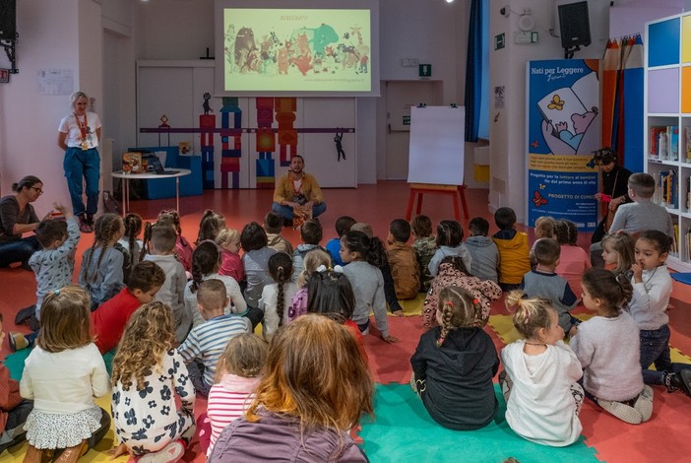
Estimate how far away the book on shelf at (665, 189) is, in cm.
689.1
